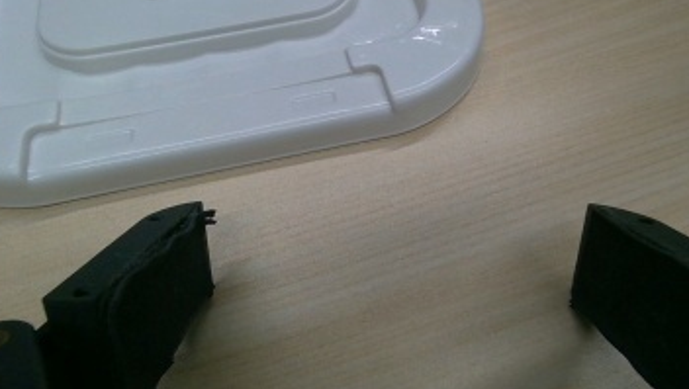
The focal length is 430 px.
The spot at (615, 296) or the spot at (69, 264), farther from camera?
=> The spot at (69, 264)
The spot at (476, 114) or the spot at (545, 305), farther from camera?
=> The spot at (476, 114)
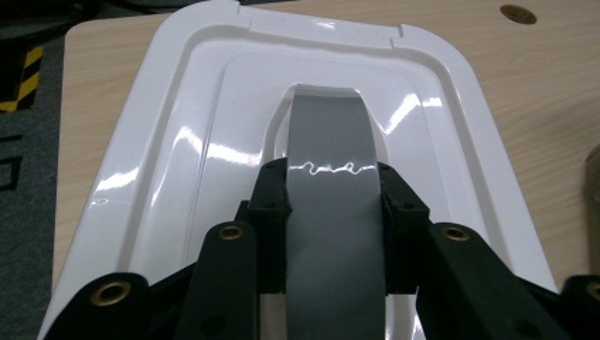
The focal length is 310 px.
The spot at (471, 58) or the spot at (237, 278), farther from camera?
=> The spot at (471, 58)
The spot at (521, 305) or the spot at (77, 172), farther from camera?
=> The spot at (77, 172)
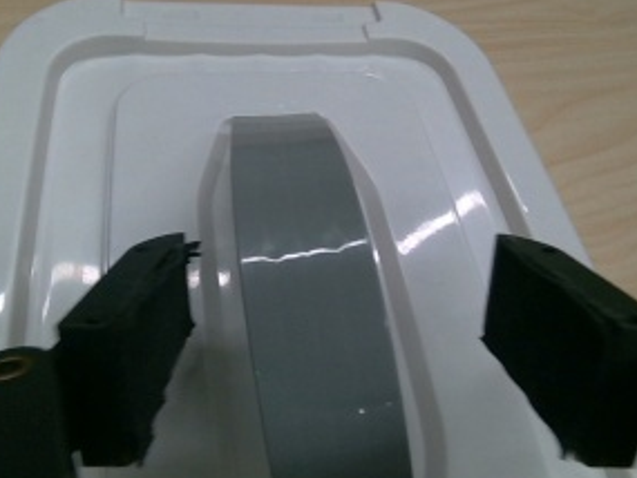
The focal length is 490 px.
The spot at (204, 52) or the spot at (14, 81), farther from camera?
=> The spot at (204, 52)
The handle seen at (300, 199) or the lid seen at (83, 144), farther from camera?
=> The lid
